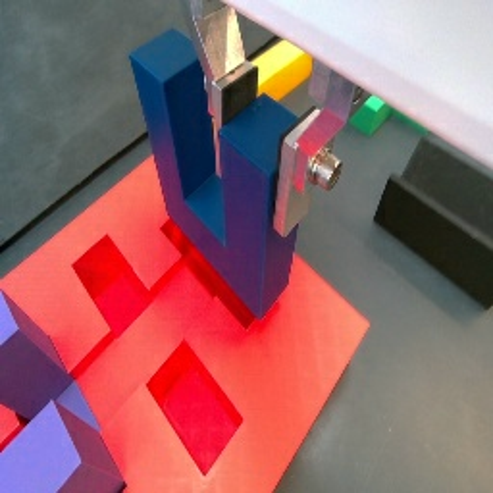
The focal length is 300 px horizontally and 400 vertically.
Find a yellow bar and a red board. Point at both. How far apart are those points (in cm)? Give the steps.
Yellow bar: at (284, 68), depth ≈ 40.3 cm
Red board: at (147, 343), depth ≈ 22.3 cm
Gap in the image plane ≈ 26.7 cm
Depth gap = 40.3 − 22.3 = 18.0 cm
Straight-line distance = √(gap in the image plane² + depth gap²) = √(26.7² + 18.0²) = 32.2 cm
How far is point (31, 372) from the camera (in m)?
0.18
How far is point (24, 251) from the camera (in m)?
0.32
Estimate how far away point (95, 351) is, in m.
0.21
